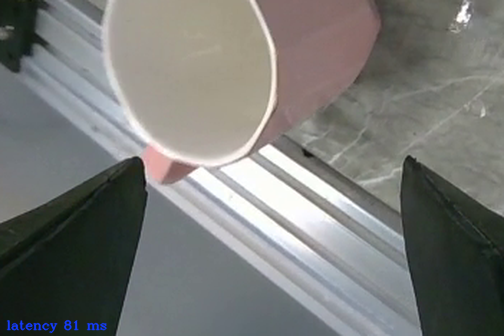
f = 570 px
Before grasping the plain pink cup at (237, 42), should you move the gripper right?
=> No.
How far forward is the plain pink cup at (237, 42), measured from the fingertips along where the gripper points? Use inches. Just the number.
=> 3.4
